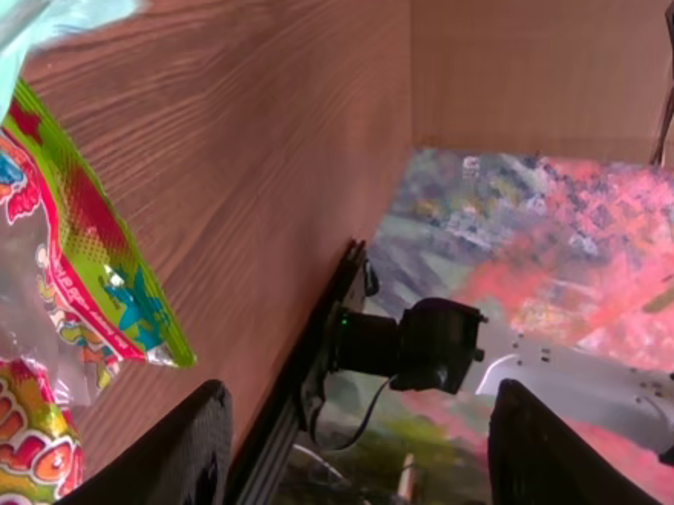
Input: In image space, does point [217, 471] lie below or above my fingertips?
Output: below
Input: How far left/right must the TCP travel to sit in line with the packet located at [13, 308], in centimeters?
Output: 10.6 to the left
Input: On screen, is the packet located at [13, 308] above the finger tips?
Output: yes
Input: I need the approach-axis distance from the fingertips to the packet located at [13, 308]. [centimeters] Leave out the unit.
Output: 5.7
